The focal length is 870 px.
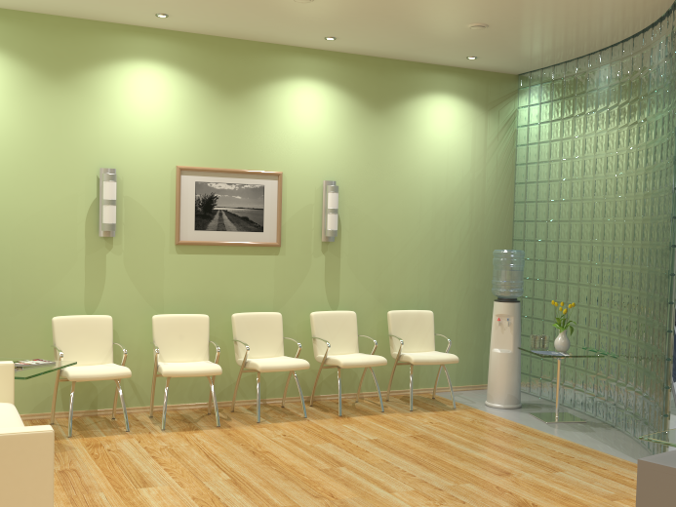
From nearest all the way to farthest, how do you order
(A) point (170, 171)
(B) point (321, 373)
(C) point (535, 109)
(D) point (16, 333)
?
(D) point (16, 333) → (A) point (170, 171) → (B) point (321, 373) → (C) point (535, 109)

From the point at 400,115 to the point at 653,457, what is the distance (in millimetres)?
6698

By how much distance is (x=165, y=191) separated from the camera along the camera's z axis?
765 centimetres

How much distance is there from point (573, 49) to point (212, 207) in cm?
357

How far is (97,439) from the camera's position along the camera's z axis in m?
6.62

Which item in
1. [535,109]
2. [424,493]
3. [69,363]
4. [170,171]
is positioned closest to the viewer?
[424,493]

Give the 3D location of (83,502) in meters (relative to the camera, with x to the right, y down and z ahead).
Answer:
(-1.50, 1.47, 5.10)

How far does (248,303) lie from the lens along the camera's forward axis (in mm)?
8006

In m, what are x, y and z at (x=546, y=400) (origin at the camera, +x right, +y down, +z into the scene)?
(2.10, 1.48, 8.62)

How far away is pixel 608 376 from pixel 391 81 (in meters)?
3.49

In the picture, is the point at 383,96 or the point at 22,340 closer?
the point at 22,340

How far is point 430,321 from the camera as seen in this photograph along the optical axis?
8549 mm

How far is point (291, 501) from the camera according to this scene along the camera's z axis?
17.0 feet

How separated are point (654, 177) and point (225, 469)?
155 inches

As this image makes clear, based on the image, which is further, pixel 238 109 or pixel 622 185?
pixel 238 109

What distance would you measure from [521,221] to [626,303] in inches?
81.0

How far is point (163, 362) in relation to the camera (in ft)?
24.3

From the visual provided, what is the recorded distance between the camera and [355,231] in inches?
333

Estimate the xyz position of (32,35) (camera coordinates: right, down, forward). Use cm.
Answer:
(-248, -177, 715)

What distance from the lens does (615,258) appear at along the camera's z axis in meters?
7.51

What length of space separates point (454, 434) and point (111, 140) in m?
3.80

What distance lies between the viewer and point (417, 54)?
8298 mm

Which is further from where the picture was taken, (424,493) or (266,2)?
(266,2)
